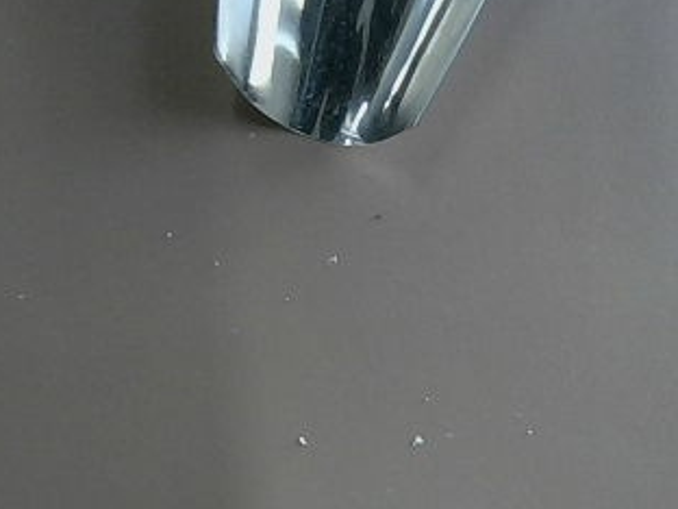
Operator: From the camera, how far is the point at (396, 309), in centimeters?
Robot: Looks like 34.0 cm.
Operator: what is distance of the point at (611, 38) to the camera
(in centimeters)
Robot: Looks like 33.6 cm.
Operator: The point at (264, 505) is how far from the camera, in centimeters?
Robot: Its depth is about 34.2 cm.
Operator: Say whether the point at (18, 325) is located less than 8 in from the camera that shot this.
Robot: No
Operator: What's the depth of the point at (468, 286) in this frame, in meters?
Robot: Depth: 0.339 m.
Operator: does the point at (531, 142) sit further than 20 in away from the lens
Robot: No
